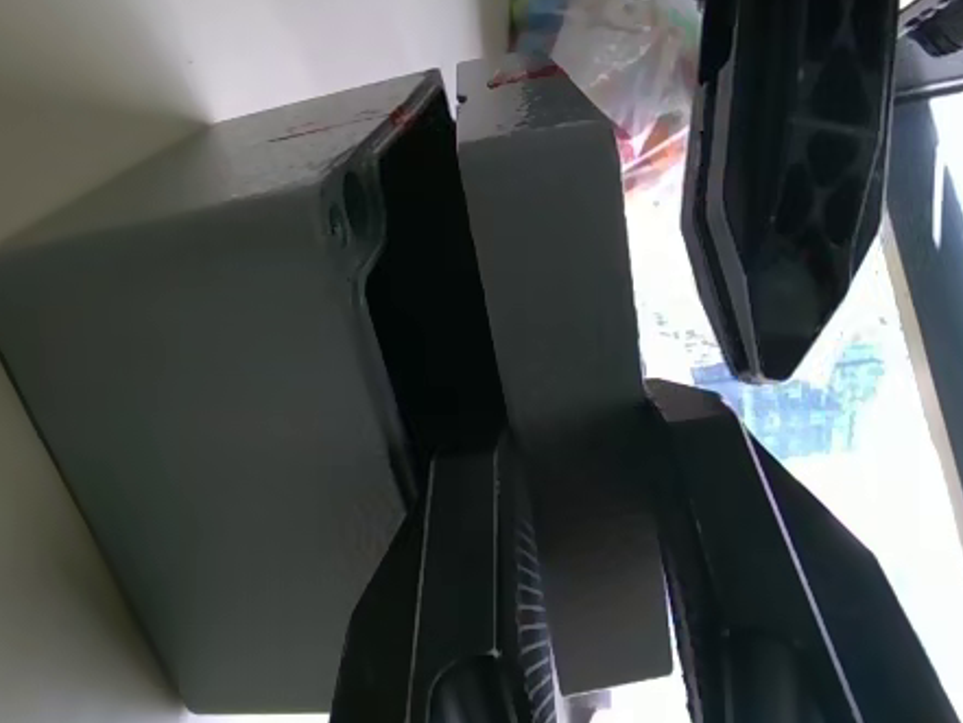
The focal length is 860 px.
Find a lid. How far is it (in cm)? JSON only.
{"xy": [557, 400], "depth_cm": 9.0}
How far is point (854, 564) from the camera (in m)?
0.067
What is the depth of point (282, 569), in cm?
9.9
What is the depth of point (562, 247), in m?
0.084
